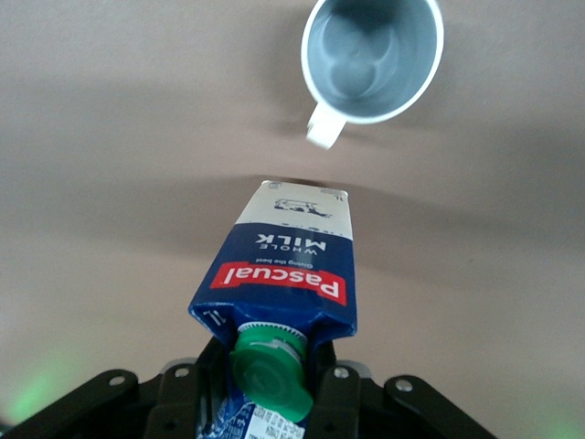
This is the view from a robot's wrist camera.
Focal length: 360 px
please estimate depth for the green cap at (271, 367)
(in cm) 12.9 centimetres
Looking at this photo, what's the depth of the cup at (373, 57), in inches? 11.4 inches
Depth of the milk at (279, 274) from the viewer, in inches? 6.2 inches
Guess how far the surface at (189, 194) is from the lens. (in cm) 35.2 centimetres
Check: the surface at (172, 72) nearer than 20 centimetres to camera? No
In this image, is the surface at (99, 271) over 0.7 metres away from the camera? No
